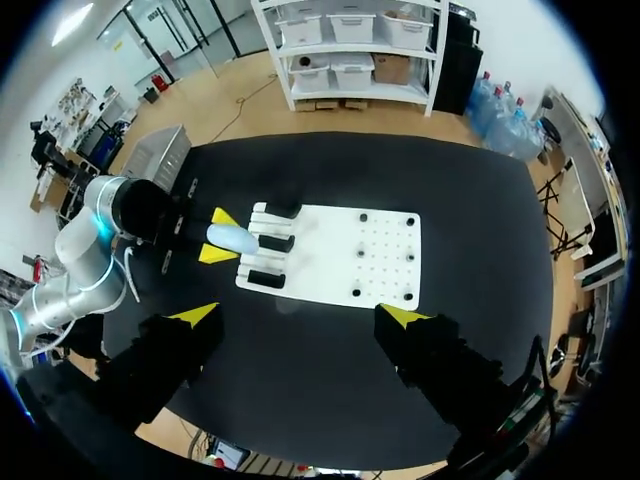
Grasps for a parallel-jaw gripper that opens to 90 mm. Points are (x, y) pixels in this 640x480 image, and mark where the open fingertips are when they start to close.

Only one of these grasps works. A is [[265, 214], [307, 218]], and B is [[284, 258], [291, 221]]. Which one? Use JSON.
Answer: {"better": "A", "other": "finger_hits_object"}

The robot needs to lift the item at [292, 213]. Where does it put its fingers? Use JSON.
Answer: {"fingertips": [[270, 200], [302, 228]]}

